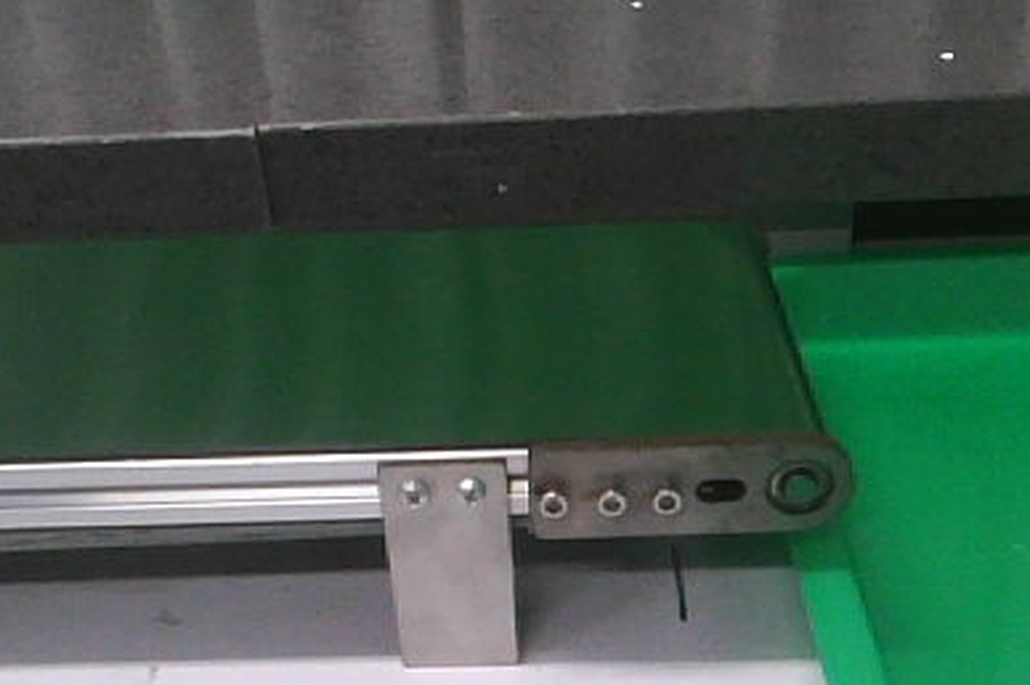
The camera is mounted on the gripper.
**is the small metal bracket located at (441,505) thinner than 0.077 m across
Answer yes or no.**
Yes.

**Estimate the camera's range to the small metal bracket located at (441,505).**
Roughly 338 mm.

